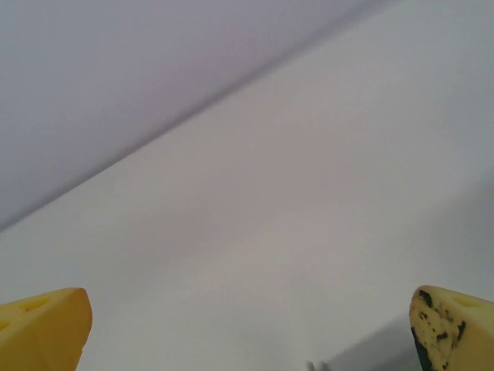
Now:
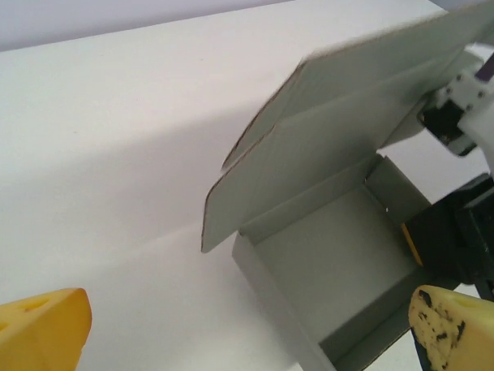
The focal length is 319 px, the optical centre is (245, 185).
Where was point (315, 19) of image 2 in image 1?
[389, 39]
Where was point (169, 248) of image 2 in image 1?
[262, 349]
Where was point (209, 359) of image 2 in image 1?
out of view
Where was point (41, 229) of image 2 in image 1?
[169, 332]
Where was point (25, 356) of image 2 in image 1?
on the gripper
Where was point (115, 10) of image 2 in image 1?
[190, 101]
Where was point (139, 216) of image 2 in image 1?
[235, 317]
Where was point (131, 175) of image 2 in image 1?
[225, 276]
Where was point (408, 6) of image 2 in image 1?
out of view
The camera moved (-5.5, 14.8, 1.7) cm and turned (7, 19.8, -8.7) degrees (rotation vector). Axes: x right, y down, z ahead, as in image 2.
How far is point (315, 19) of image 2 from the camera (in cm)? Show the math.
Same point in image 1: (389, 39)
Lens distortion: small
With the camera's turn undone = (389, 39) rotated by (-7, -19.8, 8.7) degrees = (282, 107)
Shift in y = 107 − 19 = 88 px
Pixels from centre = 107 − 185 = -78 px
Depth = (focal length × move down − pixels from centre × move ahead) / shift = (319 × 14.8 − (-78) × 1.7) / 88 = (4721.2 − (-132.6)) / 88 = 4853.8 / 88 = 55.2 cm
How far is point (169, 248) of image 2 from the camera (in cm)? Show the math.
Same point in image 1: (262, 349)
Lens distortion: small
With the camera's turn undone = (262, 349) rotated by (-7, -19.8, 8.7) degrees = (113, 406)
Shift in y = 406 − 248 = 158 px
Pixels from centre = 406 − 185 = 221 px
Depth = (focal length × move down − pixels from centre × move ahead) / shift = (319 × 14.8 − 221 × 1.7) / 158 = (4721.2 − 375.7) / 158 = 4345.5 / 158 = 27.5 cm
